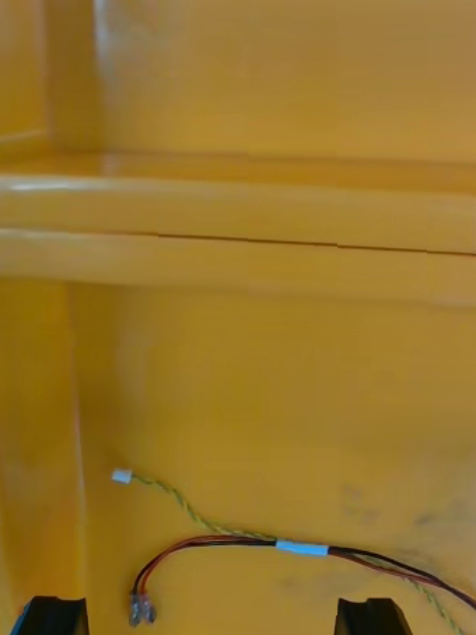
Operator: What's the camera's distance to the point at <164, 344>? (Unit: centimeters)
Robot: ~23.4 centimeters
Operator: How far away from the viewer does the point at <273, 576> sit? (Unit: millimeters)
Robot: ~263 millimeters
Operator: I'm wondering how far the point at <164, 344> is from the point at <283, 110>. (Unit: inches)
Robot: ~4.0 inches
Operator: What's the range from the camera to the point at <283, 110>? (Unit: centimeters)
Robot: ~20.1 centimeters
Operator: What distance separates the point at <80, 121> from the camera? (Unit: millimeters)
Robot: ~210 millimeters
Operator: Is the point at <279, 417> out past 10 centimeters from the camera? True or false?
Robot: true
